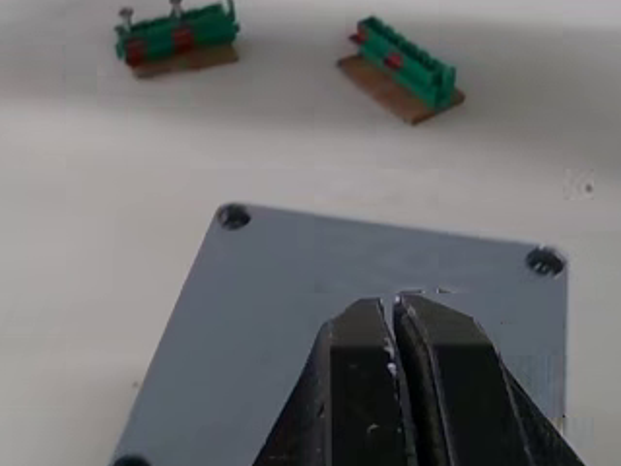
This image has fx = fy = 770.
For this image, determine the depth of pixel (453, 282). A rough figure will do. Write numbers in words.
Six inches
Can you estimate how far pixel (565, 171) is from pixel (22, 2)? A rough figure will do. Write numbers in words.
Nine inches
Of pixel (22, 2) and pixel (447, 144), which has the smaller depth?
Pixel (447, 144)
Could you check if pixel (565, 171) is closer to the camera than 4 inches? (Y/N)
N
